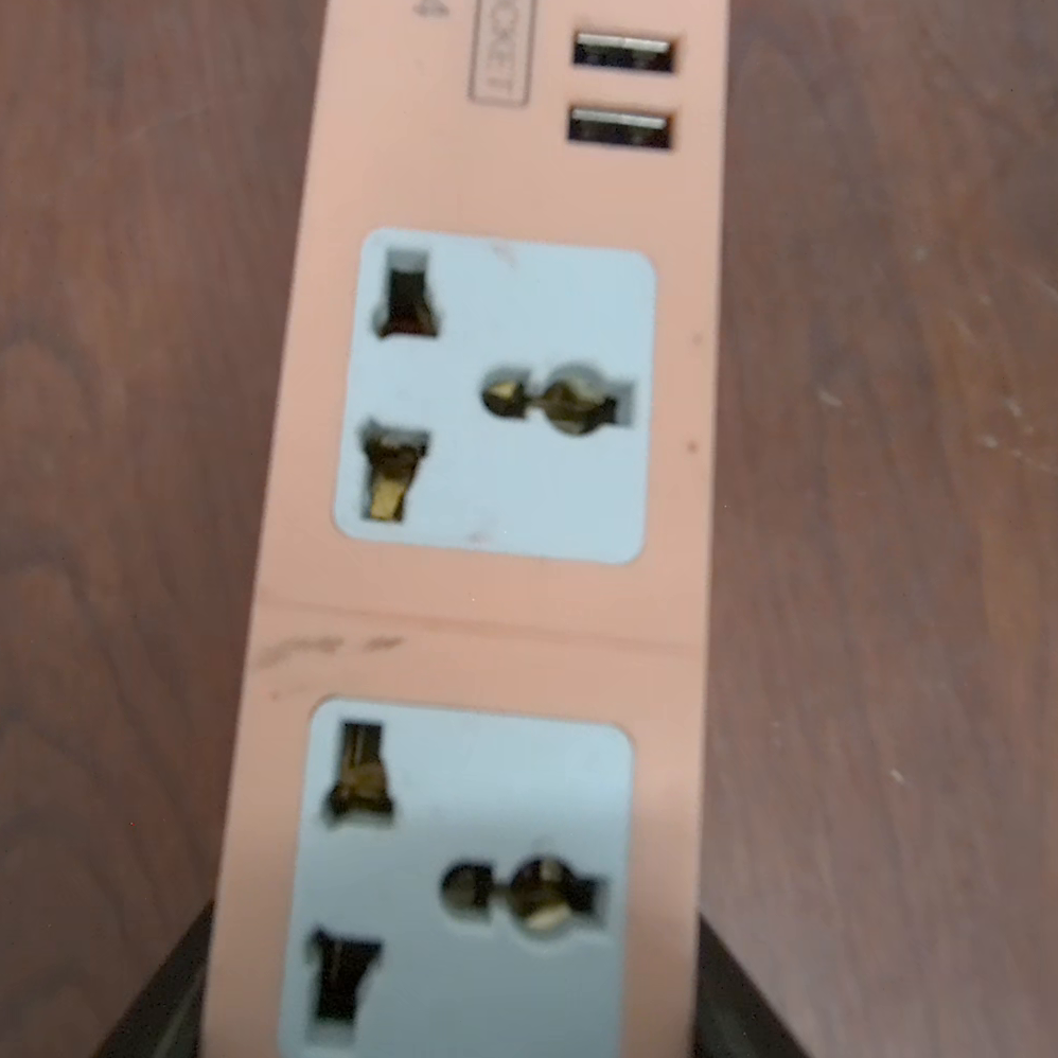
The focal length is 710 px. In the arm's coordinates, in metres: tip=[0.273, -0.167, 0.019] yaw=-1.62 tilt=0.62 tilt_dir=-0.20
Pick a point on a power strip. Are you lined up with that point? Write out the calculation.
Power strip: pixel (368, 948)
Spot straight below the gripper: (442, 875)
Error right in the picture ≈ -0.011 m
Error up in the picture ≈ 0.005 m (measured parallel to the ground, though from here the point appears below the landing spot)
Picture right, in the arm's axes = (cos(yaw), sin(yaw)) = (cos(-1.62), sin(-1.62)) = (-0.049, -0.999)
Picture up, in the arm's axes = (-sin(yaw), cos(yaw)) = (0.999, -0.049)
Move = error right * picture right + error up * picture up = -0.011 * (-0.049, -0.999) + 0.005 * (0.999, -0.049) = (0.006, 0.011) m
Goal = tip + move = (0.273, -0.167) + (0.006, 0.011) = (0.279, -0.156) m
Length of the move = sqrt(0.006^2 + 0.011^2) = 0.013 m
Lined up (within 0.02 m)? 0.013 < 0.02, so yes
